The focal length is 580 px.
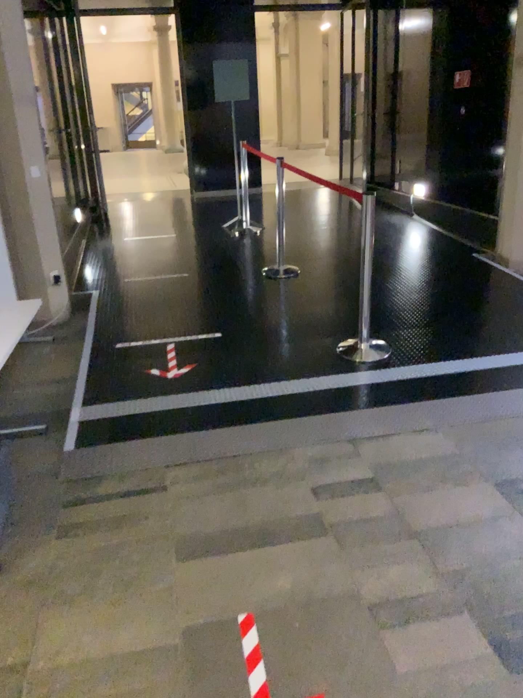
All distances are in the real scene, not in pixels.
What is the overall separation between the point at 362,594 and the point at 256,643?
1.30ft

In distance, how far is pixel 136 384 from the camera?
3477mm

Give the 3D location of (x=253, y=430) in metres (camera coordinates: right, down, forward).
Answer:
(-0.04, 0.46, 3.01)

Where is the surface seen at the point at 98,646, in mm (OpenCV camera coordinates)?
(-502, 943, 1803)

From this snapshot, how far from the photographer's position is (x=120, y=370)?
12.0ft

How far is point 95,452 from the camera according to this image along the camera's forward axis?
113 inches

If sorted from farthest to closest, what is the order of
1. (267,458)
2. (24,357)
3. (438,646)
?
(24,357) > (267,458) > (438,646)

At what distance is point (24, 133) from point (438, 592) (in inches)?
166

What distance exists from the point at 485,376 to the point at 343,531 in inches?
66.1

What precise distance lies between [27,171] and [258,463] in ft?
10.2

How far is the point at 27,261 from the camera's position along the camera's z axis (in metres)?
4.54

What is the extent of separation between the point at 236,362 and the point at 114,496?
1.38 metres

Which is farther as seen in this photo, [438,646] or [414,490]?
[414,490]

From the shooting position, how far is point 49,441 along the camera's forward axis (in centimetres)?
301

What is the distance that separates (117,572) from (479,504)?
4.74ft

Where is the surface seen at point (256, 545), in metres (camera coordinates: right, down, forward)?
(-0.02, 0.77, 2.21)

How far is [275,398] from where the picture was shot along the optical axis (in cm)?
327

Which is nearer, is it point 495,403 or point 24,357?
point 495,403

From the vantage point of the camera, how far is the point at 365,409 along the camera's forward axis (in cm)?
319

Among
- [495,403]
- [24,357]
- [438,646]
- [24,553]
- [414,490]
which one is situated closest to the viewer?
[438,646]

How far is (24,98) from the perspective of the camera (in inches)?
174

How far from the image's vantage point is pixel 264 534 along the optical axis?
89.1 inches

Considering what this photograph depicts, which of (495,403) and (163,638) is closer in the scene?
(163,638)
